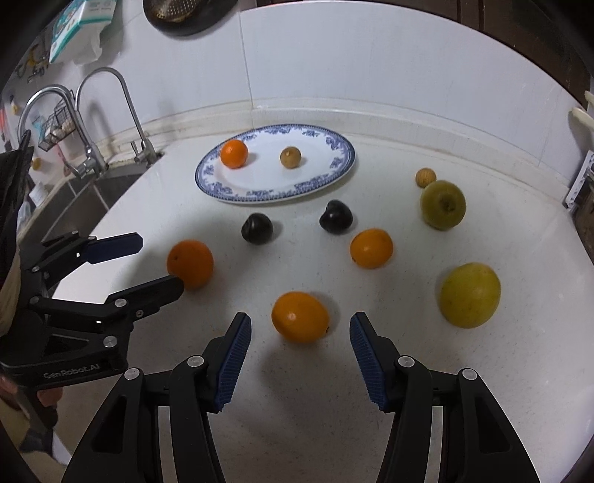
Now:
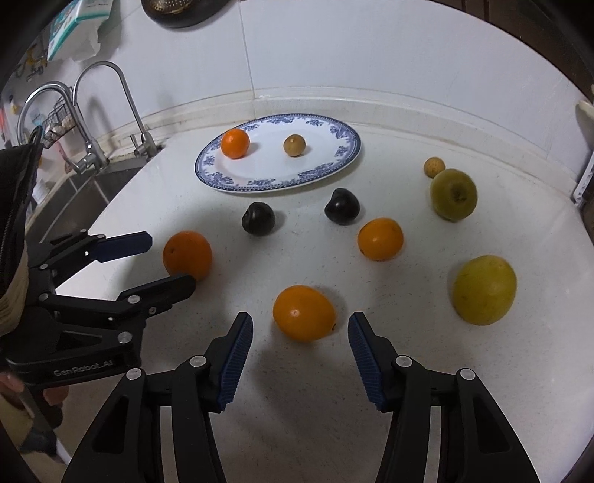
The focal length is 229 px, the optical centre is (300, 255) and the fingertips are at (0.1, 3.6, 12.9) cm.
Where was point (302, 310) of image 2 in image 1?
[299, 314]
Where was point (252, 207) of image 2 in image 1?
[251, 217]
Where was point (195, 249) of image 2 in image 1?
[198, 257]
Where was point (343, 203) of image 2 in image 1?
[337, 214]
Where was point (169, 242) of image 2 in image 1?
[173, 250]
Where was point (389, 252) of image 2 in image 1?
[379, 260]
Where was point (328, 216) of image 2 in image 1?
[323, 226]
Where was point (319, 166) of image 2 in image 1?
[314, 177]
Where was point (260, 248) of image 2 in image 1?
[259, 256]
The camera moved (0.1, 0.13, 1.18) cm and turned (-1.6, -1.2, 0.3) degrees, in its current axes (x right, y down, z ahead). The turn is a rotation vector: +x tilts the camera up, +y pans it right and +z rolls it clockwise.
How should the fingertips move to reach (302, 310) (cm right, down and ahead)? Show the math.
Match in image 1: (299, 314)
Lens distortion: small
Corrected for the turn = (299, 314) rotated by (1.6, 1.2, -0.3) degrees = (304, 307)
Disparity in y = 307 − 310 = -3 px, too small to triangulate
Depth by eye ≈ 12.1 cm
Right of the camera = (x − centre x) × depth / focal length = (302 − 300) × 12.1 / 229 = 0.1 cm
Down from the camera = (y − centre y) × depth / focal length = (310 − 255) × 12.1 / 229 = 2.9 cm
Offset = (right, down, depth) − fingertips = (0.1, 2.9, 12.1) − (0.1, 3.6, 12.9) = (0.0, -0.7, -0.8) cm
Would the fingertips close on that exact spot? yes
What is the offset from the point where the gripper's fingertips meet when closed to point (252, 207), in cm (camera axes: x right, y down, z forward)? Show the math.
Match in image 1: (251, 217)
Lens distortion: small
Corrected for the turn = (251, 217) rotated by (1.6, 1.2, -0.3) degrees = (256, 211)
Disparity in x = 256 − 252 = 4 px, too small to triangulate
Depth by eye ≈ 17.7 cm
Right of the camera = (x − centre x) × depth / focal length = (252 − 300) × 17.7 / 229 = -3.7 cm
Down from the camera = (y − centre y) × depth / focal length = (207 − 255) × 17.7 / 229 = -3.7 cm
Offset = (right, down, depth) − fingertips = (-3.7, -3.7, 17.7) − (0.1, 3.6, 12.9) = (-3.8, -7.3, 4.8) cm
Would the fingertips close on that exact spot? no
